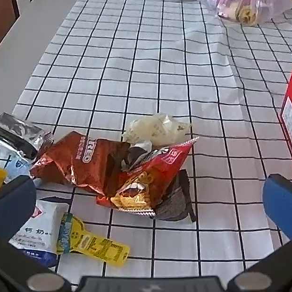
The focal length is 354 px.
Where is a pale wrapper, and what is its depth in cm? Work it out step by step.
Location: (159, 128)
Endpoints: (123, 135), (189, 126)
Size in the image = sqrt((189 - 123)^2 + (135 - 126)^2) = 67 px
Real size ≈ 8.2 cm
Distance from the camera = focal length * real size / size in the image = 354 * 8.2 / 67 = 43.3 cm
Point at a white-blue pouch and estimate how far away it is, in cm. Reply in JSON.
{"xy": [41, 230], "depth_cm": 31.8}
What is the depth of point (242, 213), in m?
0.381
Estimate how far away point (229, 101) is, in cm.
54.8
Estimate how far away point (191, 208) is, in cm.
37.2
